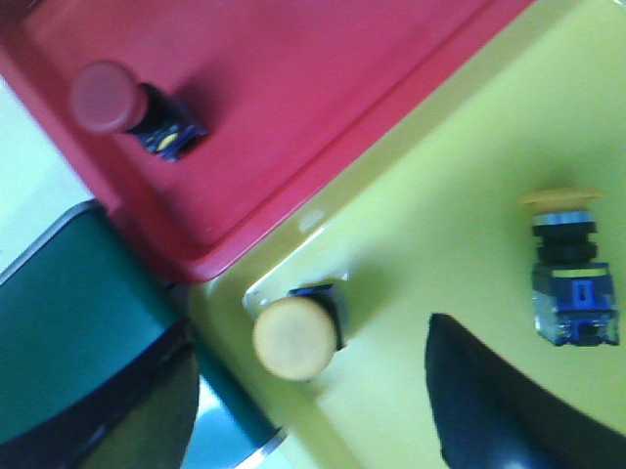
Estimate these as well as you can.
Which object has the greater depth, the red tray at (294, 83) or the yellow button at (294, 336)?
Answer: the red tray
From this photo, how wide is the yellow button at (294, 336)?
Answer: 3.7 cm
